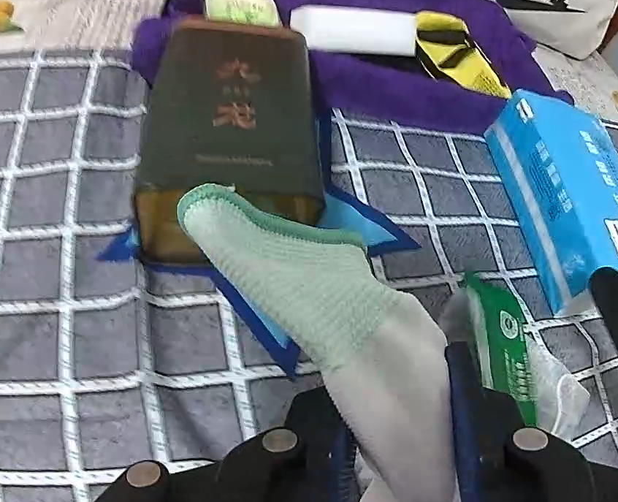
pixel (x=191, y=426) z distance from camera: 17.3 cm
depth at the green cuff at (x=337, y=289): 11.1 cm
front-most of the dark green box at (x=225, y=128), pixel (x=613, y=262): the dark green box at (x=225, y=128)
